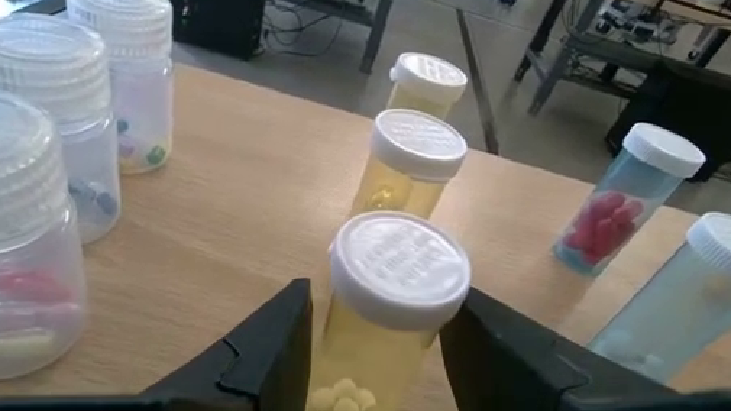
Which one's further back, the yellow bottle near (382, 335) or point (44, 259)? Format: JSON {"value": "point (44, 259)"}
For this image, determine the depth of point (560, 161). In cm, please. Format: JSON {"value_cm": 258.0}
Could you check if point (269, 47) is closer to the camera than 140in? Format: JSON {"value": true}
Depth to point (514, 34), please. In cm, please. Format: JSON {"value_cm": 410.0}
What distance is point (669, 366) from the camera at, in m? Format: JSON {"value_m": 0.155}
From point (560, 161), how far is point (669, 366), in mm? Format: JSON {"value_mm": 2617}
